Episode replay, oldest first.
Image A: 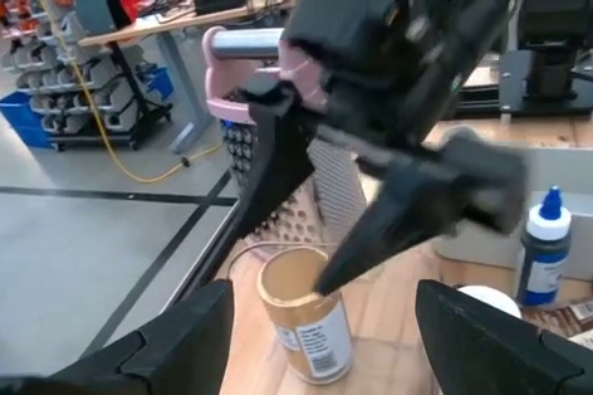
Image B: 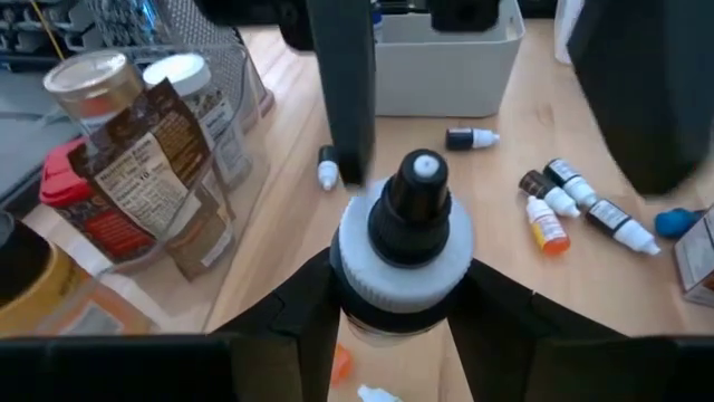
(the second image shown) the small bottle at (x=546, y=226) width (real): 1.9cm.
